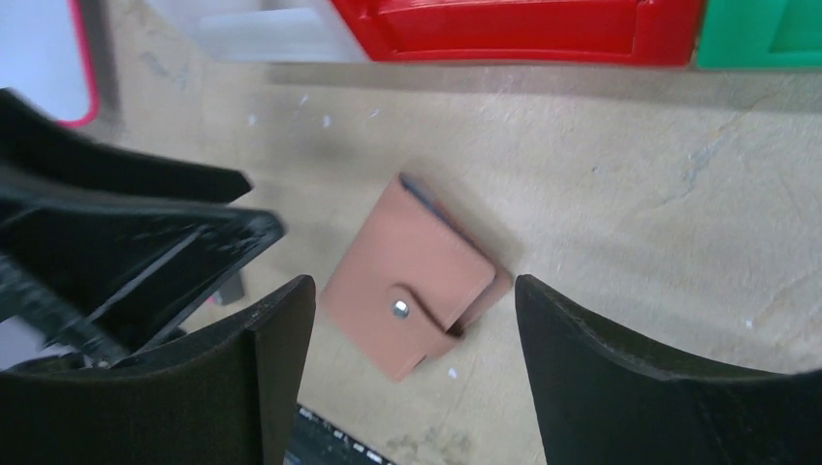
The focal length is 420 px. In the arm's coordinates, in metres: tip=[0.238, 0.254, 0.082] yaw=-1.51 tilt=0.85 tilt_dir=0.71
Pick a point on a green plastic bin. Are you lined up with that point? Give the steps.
Green plastic bin: at (760, 33)
Spot straight below the gripper: (497, 240)
Gap right in the image ≈ 0.088 m
Gap up in the image ≈ 0.076 m
Image right, in the arm's axes = (cos(yaw), sin(yaw)) = (cos(-1.51), sin(-1.51)) = (0.061, -0.998)
Image up, in the arm's axes = (-sin(yaw), cos(yaw)) = (0.998, 0.061)
Move = gap right · image right + gap up · image up = 0.088 · (0.061, -0.998) + 0.076 · (0.998, 0.061) = (0.081, -0.083) m
New position = tip + move = (0.238, 0.254) + (0.081, -0.083) = (0.319, 0.171) m
Length of the move = √(0.081² + (-0.083)²) = 0.116 m
Lined up (within 0.02 m)? 0.116 ≥ 0.02, so no
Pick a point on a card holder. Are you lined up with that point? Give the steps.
Card holder: at (415, 283)
Spot straight below the gripper: (497, 240)
Gap right in the image ≈ -0.036 m
Gap up in the image ≈ -0.024 m
Image right, in the arm's axes = (cos(yaw), sin(yaw)) = (cos(-1.51), sin(-1.51)) = (0.061, -0.998)
Image up, in the arm's axes = (-sin(yaw), cos(yaw)) = (0.998, 0.061)
Move = gap right · image right + gap up · image up = -0.036 · (0.061, -0.998) + (-0.024) · (0.998, 0.061) = (-0.026, 0.034) m
New position = tip + move = (0.238, 0.254) + (-0.026, 0.034) = (0.212, 0.288) m
Length of the move = √((-0.026)² + 0.034²) = 0.043 m
Lined up (within 0.02 m)? 0.043 ≥ 0.02, so no
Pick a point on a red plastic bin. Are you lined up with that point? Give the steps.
Red plastic bin: at (591, 31)
Spot straight below the gripper: (497, 240)
Gap right in the image ≈ 0.046 m
Gap up in the image ≈ 0.081 m
Image right, in the arm's axes = (cos(yaw), sin(yaw)) = (cos(-1.51), sin(-1.51)) = (0.061, -0.998)
Image up, in the arm's axes = (-sin(yaw), cos(yaw)) = (0.998, 0.061)
Move = gap right · image right + gap up · image up = 0.046 · (0.061, -0.998) + 0.081 · (0.998, 0.061) = (0.084, -0.041) m
New position = tip + move = (0.238, 0.254) + (0.084, -0.041) = (0.322, 0.213) m
Length of the move = √(0.084² + (-0.041)²) = 0.093 m
Lined up (within 0.02 m)? 0.093 ≥ 0.02, so no
